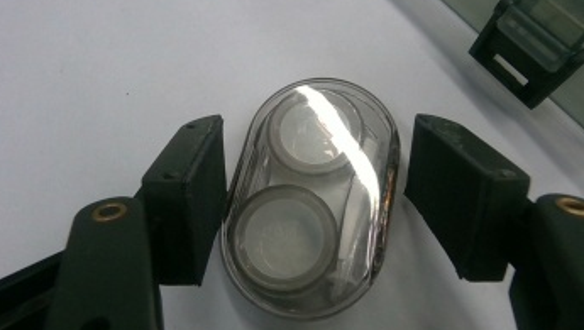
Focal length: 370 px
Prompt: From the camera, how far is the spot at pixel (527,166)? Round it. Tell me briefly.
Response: Roughly 11 centimetres.

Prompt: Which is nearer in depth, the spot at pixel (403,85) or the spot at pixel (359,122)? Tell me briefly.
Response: It's the spot at pixel (359,122).

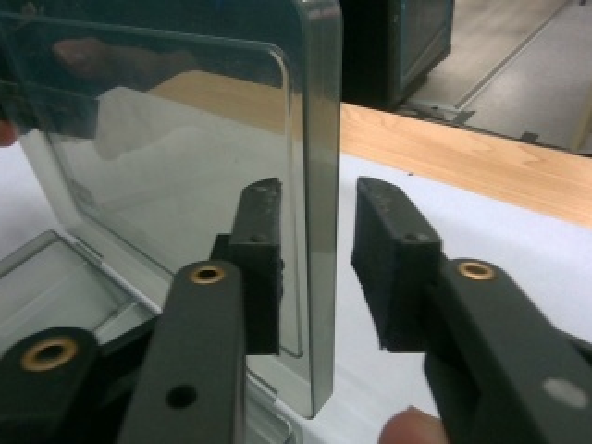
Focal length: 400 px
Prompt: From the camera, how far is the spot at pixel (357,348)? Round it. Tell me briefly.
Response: Roughly 20 centimetres.

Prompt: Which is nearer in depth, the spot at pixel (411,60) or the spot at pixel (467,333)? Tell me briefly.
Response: It's the spot at pixel (467,333).

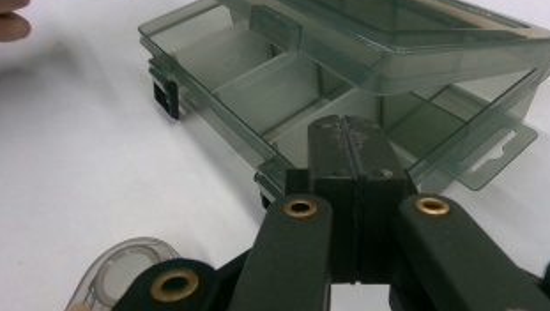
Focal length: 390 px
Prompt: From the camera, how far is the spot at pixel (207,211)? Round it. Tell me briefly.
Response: Roughly 19 centimetres.

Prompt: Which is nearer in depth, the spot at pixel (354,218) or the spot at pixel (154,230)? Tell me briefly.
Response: It's the spot at pixel (354,218).

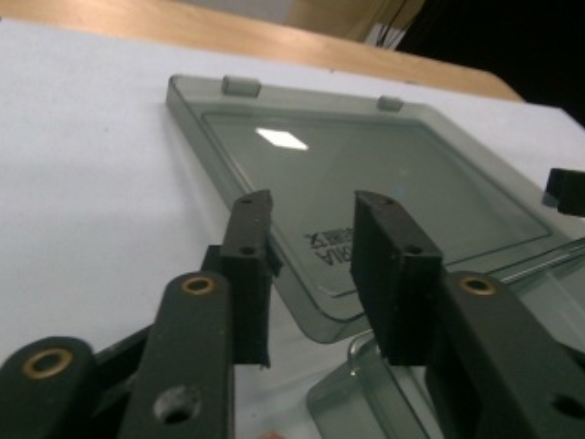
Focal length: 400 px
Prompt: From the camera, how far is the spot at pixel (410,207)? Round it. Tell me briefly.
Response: Roughly 21 centimetres.

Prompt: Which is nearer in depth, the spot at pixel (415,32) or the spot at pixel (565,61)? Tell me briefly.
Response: It's the spot at pixel (565,61).

